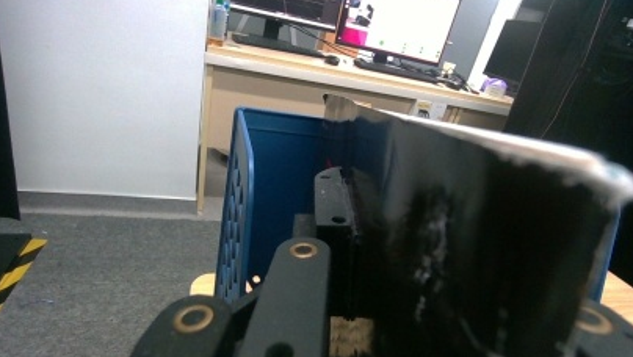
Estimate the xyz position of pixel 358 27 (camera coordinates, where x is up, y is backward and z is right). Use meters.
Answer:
(0.771, -1.721, 0.212)

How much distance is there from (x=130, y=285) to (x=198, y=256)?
10.12 inches

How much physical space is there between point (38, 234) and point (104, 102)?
1.784 feet

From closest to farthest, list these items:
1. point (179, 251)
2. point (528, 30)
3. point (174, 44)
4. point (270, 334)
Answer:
point (270, 334) → point (174, 44) → point (179, 251) → point (528, 30)

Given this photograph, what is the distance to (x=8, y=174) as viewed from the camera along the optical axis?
105.5 cm

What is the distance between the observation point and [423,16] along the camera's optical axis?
1754mm

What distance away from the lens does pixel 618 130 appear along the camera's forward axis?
4.479 ft

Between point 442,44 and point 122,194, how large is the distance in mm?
1768

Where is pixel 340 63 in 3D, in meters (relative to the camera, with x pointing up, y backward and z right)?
(0.551, -1.620, 0.117)

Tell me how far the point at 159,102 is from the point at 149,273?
0.630 meters

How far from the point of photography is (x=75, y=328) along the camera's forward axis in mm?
965

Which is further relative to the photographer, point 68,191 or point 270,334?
point 68,191

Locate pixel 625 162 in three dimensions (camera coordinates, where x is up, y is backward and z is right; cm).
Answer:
(6.5, -132.6, 122.2)

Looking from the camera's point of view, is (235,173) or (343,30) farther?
(343,30)

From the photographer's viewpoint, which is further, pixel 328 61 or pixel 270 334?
pixel 328 61

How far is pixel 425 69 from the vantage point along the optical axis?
1.936 m

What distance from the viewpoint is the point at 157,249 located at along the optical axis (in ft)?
4.283

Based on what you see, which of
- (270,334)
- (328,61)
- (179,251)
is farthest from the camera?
(328,61)

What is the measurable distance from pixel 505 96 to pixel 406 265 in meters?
2.086

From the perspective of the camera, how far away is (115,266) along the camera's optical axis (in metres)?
1.187

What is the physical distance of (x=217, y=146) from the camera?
57.43 inches

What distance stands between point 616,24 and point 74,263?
7.010 feet

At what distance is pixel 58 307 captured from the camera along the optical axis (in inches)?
39.70
